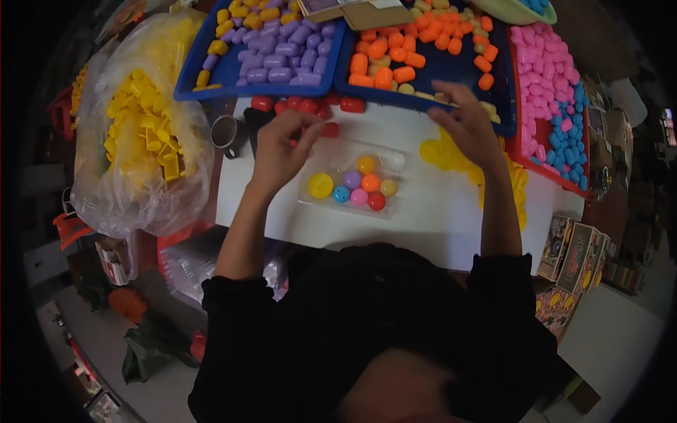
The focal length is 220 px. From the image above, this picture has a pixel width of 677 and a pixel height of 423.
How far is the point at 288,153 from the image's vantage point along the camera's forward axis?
0.24 m

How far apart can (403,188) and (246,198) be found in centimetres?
28.2

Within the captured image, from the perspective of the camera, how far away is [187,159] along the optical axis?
36.2 cm

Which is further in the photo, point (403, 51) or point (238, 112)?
point (238, 112)

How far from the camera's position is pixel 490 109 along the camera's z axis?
1.206ft

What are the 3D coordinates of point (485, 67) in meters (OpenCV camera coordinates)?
(0.314, -0.340, 0.359)

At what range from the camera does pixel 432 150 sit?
395mm

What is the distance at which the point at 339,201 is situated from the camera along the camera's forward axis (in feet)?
1.22

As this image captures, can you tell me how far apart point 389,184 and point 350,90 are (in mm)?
184

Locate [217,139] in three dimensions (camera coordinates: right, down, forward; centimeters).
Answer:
(-26.9, -14.1, 35.3)

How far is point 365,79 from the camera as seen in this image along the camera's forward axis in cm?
33.8

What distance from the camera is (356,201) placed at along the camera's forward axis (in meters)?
0.38

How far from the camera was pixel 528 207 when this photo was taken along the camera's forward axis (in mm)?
440

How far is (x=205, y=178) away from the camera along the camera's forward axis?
381 mm

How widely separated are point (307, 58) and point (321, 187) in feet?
0.89

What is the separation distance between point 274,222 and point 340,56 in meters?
0.34

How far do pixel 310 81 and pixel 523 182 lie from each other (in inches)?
19.51

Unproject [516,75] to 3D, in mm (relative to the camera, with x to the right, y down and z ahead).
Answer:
(370, -308, 312)

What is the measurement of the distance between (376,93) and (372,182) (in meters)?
0.17
